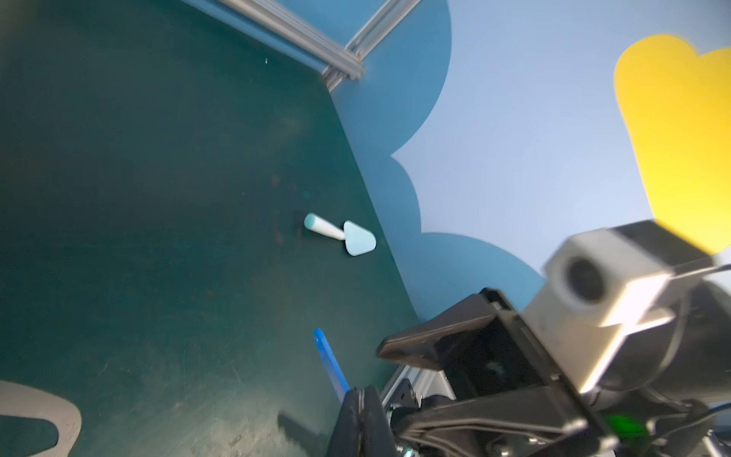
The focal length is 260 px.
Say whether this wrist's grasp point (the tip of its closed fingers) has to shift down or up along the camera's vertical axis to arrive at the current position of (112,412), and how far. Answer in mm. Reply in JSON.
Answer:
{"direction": "down", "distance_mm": 79}

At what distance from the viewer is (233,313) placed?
1.078ft

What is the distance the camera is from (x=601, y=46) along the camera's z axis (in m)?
0.443

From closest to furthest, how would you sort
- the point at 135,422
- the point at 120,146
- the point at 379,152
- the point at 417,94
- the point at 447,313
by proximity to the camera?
1. the point at 447,313
2. the point at 135,422
3. the point at 120,146
4. the point at 417,94
5. the point at 379,152

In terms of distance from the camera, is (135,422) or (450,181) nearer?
(135,422)

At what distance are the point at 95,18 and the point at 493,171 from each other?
0.674 metres

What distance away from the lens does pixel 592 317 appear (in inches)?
4.65

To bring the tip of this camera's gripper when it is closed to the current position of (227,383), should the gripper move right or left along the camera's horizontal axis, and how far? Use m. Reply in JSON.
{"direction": "left", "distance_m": 0.154}

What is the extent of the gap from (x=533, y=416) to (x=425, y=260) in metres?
0.577

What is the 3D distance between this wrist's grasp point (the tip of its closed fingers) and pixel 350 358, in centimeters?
38.8

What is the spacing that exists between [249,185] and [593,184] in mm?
630

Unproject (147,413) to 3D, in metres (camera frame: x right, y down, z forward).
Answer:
(-0.202, 0.141, 0.241)

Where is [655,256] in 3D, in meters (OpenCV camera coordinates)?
(0.122, 0.001, 0.105)

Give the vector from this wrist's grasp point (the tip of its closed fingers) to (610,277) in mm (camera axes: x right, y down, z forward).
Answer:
(107, -42, 14)

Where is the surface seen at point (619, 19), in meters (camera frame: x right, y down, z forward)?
(0.430, -0.364, 0.427)

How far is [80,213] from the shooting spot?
0.806 feet

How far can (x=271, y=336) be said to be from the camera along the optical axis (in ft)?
1.176

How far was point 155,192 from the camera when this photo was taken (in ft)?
0.981

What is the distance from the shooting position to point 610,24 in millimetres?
432

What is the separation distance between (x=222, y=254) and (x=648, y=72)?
72.0 cm

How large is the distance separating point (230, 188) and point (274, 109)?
0.694 ft

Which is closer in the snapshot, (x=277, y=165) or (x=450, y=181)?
(x=277, y=165)

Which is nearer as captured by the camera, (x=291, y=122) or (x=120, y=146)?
(x=120, y=146)

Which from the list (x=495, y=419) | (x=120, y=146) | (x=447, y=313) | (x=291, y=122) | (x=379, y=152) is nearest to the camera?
(x=495, y=419)

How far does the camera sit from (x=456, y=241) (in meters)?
0.648

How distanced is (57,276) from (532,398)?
37.2cm

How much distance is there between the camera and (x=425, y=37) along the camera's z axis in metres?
0.580
